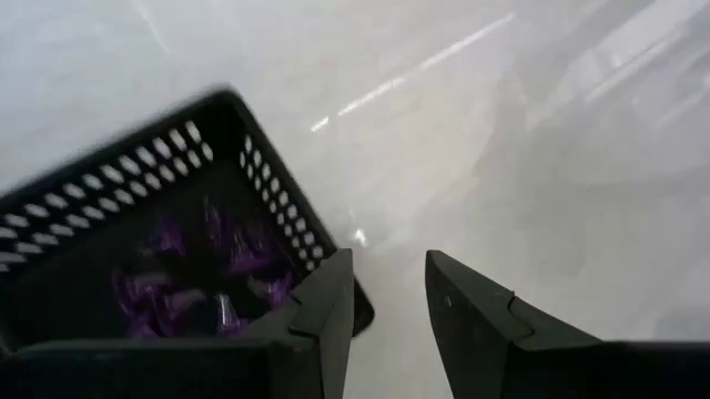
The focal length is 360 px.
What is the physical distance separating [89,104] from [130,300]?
9.9 centimetres

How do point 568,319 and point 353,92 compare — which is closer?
point 353,92

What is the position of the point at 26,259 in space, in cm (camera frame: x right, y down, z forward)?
(-14.7, 2.5, 15.7)

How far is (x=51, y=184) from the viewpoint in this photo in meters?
0.124

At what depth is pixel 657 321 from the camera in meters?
0.258

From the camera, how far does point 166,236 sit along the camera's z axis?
0.178 meters

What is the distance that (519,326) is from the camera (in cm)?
6.2

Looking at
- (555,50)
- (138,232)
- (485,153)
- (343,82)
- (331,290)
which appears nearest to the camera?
(331,290)

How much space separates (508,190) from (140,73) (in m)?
0.223

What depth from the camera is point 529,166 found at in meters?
0.239

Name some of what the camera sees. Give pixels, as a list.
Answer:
- black mesh basket (262, 144)

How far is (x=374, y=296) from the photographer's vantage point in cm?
20.6

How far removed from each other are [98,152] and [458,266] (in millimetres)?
129

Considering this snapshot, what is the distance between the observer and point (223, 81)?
0.632 ft

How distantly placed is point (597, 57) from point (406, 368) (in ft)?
0.841

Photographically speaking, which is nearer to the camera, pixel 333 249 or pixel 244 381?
pixel 244 381

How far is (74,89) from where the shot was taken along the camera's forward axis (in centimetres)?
17.5

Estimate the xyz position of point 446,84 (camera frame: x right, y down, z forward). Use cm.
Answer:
(5.6, -7.5, 22.7)
